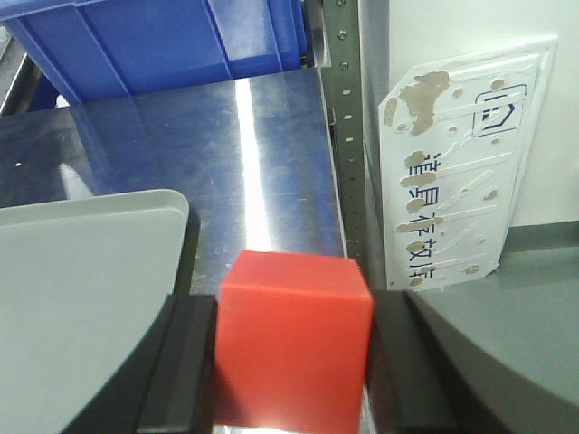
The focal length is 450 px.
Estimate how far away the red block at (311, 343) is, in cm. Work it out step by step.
Actual size ≈ 3.2 cm
Edge pixels: (217, 334), (367, 349)
Size in pixels = √((367 - 217)² + (349 - 334)²) = 151 px
Distance = focal length · actual size / size in pixels = 450 · 3.2 / 151 = 9.5 cm
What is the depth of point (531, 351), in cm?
102.9
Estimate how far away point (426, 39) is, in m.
0.726
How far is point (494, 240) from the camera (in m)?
1.072
